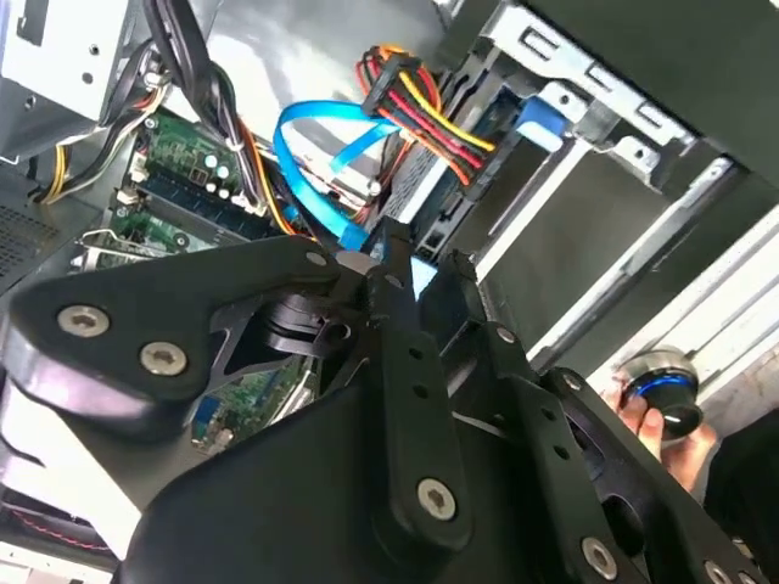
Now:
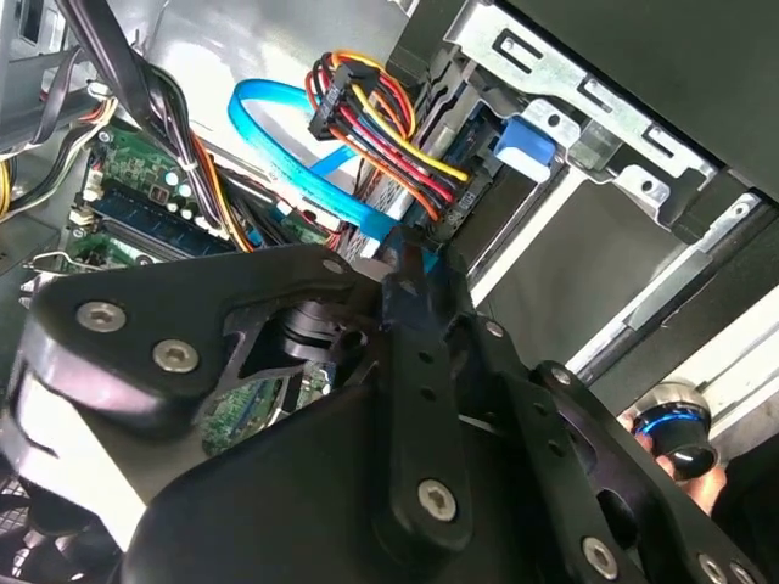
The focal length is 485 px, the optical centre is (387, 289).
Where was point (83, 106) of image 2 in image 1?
[136, 95]
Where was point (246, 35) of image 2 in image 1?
[282, 33]
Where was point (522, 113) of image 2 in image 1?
[539, 94]
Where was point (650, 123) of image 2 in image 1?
[642, 101]
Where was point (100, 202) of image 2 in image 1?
[147, 182]
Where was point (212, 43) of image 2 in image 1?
[249, 37]
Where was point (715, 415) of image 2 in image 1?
[702, 381]
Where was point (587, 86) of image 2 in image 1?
[592, 71]
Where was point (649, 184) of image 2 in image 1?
[641, 152]
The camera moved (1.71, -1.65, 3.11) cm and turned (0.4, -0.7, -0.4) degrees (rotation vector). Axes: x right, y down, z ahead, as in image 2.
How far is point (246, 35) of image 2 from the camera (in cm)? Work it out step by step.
Same point in image 1: (282, 33)
Lens distortion: small
Without the rotation = (282, 33) rotated by (-0.4, 0.7, 0.4) degrees = (290, 37)
Shift in x = 290 - 246 = 44 px
Pixels from centre = 290 - 387 = -97 px
Depth = (focal length * move right - pixels from centre * move ahead) / shift = (485 * 1.71 - (-97) * 3.11) / 44 = (829.35 - (-301.67)) / 44 = 1131.02 / 44 = 25.7 cm
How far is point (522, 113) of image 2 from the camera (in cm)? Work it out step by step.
Same point in image 1: (539, 94)
Lens distortion: small
Without the rotation = (539, 94) rotated by (-0.4, 0.7, 0.4) degrees = (546, 98)
Shift in x = 546 - 522 = 24 px
Pixels from centre = 546 - 387 = 159 px
Depth = (focal length * move right - pixels from centre * move ahead) / shift = (485 * 1.71 - 159 * 3.11) / 24 = (829.35 - 494.49) / 24 = 334.86 / 24 = 14.0 cm
